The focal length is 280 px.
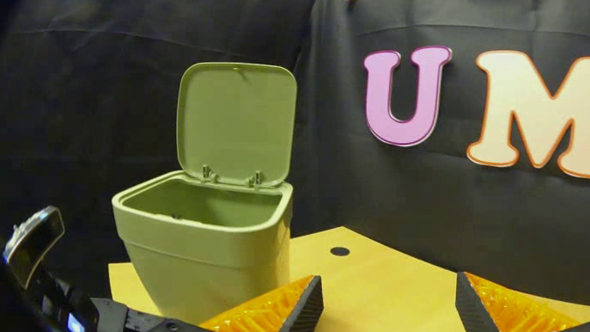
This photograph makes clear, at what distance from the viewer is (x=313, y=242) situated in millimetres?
836

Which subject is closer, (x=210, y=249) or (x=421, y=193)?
(x=210, y=249)

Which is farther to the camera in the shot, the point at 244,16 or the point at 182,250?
the point at 244,16

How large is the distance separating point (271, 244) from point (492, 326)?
0.225m

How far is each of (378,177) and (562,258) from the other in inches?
23.07

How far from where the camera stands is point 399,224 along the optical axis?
744 mm

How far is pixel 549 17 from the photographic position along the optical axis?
321 mm

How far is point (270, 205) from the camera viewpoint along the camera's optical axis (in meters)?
0.457

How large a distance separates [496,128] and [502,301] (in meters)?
0.551

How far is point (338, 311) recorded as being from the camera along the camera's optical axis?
0.482 metres

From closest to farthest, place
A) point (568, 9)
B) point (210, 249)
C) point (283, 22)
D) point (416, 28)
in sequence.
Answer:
point (210, 249) < point (568, 9) < point (416, 28) < point (283, 22)

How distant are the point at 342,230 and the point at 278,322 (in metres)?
0.880

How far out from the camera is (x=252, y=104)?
411mm

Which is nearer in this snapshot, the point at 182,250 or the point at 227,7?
the point at 182,250

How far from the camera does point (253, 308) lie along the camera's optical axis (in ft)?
0.382

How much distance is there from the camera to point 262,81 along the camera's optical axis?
0.395 meters

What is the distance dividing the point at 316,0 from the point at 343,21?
258mm

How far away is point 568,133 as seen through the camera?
0.330 metres

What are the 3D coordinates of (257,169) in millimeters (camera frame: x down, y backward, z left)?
(6, -449, 64)

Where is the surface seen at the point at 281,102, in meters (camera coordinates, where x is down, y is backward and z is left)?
(-0.106, -0.402, 0.024)

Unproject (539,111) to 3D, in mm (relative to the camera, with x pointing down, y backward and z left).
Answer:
(-133, -382, -496)

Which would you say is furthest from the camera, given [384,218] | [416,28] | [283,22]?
[283,22]

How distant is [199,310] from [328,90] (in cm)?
89.9
